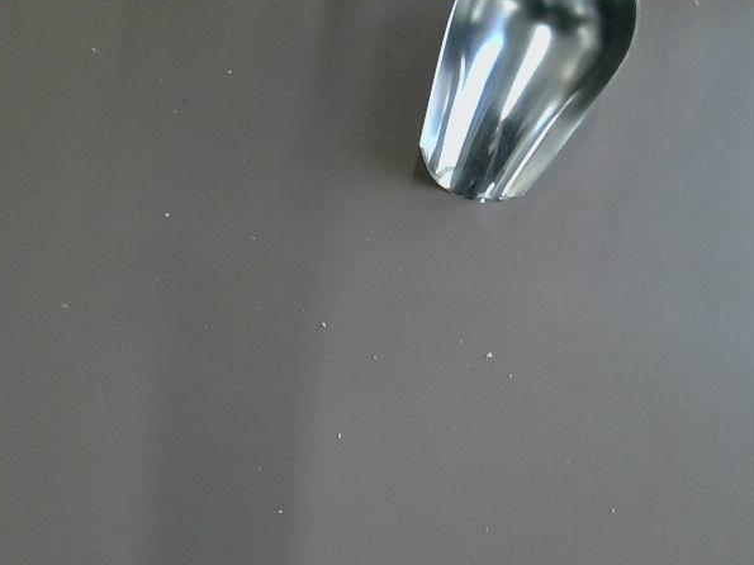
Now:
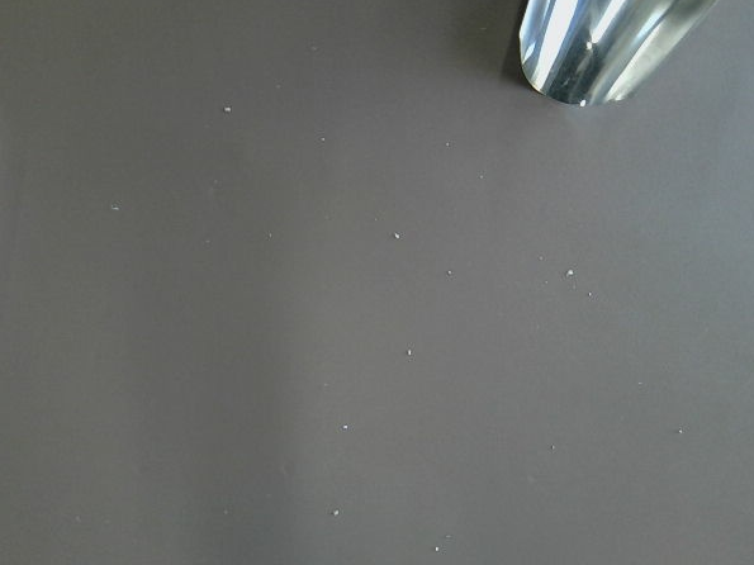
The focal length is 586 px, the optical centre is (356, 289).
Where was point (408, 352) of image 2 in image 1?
[338, 436]
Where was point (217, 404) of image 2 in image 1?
[156, 491]
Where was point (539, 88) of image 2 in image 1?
[445, 185]
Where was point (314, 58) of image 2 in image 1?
[244, 168]
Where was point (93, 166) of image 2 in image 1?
[45, 268]
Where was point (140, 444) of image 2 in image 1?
[82, 532]
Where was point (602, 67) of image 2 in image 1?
[502, 167]
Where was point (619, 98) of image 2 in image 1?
[520, 194]
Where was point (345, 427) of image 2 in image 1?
[280, 511]
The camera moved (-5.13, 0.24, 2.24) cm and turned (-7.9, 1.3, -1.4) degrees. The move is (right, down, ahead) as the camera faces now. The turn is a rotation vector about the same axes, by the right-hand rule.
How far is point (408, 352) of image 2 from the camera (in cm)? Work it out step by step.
Match in image 1: (338, 436)
Lens distortion: small
Without the rotation = (338, 436) rotated by (7.9, -1.3, 1.4) degrees = (323, 352)
Parallax in x = 323 - 408 = -85 px
Pixels from centre = 323 - 356 = -33 px
Depth = (focal length · move right - pixels from centre · move ahead) / parallax = (586 · (-5.13) - (-33) · 2.24) / (-85) = (-3006.18 - (-73.92)) / (-85) = -2932.26 / (-85) = 34.5 cm
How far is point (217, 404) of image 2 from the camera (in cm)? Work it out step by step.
Match in image 1: (156, 491)
Lens distortion: small
Without the rotation = (156, 491) rotated by (7.9, -1.3, 1.4) degrees = (145, 401)
Parallax in x = 145 - 217 = -72 px
Pixels from centre = 145 - 356 = -211 px
Depth = (focal length · move right - pixels from centre · move ahead) / parallax = (586 · (-5.13) - (-211) · 2.24) / (-72) = (-3006.18 - (-472.64)) / (-72) = -2533.54 / (-72) = 35.2 cm
